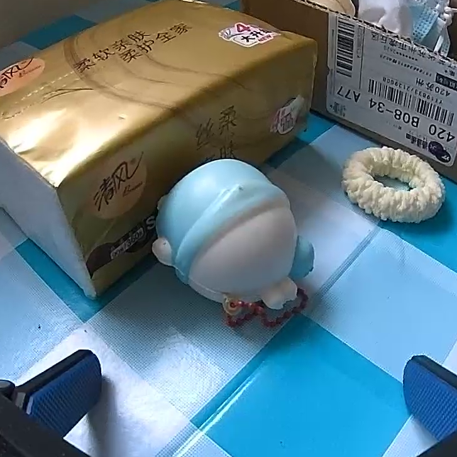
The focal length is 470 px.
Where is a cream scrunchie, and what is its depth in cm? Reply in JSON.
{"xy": [418, 203], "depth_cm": 19.0}
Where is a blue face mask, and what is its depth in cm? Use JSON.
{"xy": [432, 13], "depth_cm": 24.7}
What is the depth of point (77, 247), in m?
0.146
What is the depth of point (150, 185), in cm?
15.8
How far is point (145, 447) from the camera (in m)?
0.137
